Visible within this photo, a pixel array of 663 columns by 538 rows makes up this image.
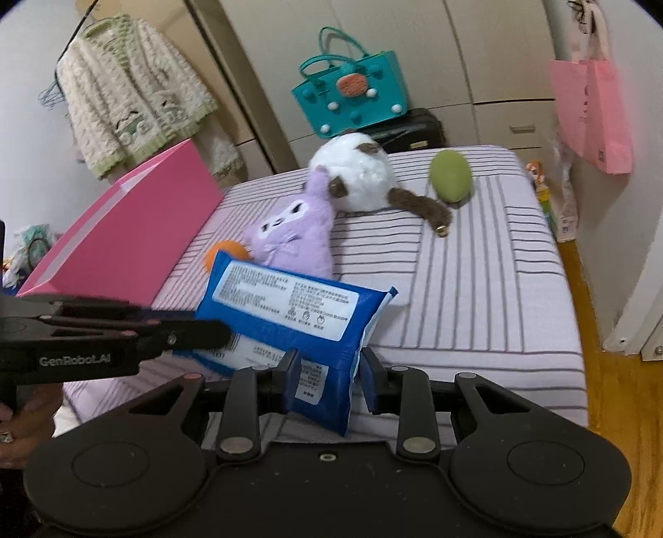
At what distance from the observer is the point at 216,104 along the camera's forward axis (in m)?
1.03

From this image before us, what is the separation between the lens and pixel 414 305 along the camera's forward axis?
0.19 meters

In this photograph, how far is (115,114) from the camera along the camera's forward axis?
761 mm

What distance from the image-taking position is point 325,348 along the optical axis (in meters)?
0.15

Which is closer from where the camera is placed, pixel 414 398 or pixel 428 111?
pixel 414 398

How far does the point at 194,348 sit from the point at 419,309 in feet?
0.44

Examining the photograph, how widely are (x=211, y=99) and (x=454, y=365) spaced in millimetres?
1282

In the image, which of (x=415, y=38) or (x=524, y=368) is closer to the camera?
(x=524, y=368)

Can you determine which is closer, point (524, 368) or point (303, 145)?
point (524, 368)

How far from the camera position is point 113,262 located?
26.0cm

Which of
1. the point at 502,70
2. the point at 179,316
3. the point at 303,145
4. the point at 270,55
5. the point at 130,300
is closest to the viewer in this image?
the point at 179,316

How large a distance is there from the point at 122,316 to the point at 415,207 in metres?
0.23

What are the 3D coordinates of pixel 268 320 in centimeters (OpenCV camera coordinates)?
(-3.2, 1.8, 16.7)

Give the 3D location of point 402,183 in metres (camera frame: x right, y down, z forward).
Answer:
(0.077, -0.106, 0.294)

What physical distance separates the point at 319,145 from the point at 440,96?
489 millimetres

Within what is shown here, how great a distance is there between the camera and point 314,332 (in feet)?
0.50

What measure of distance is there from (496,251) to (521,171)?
13.3 centimetres

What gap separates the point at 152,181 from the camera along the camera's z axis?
1.027 ft

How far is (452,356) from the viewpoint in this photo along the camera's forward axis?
153 millimetres

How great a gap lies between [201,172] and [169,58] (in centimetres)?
95.5

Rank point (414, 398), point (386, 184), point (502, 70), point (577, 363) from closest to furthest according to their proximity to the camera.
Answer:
point (414, 398), point (577, 363), point (386, 184), point (502, 70)

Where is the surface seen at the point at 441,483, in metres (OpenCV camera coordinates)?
(0.020, 0.035, 0.044)

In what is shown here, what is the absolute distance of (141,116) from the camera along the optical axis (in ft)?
2.73
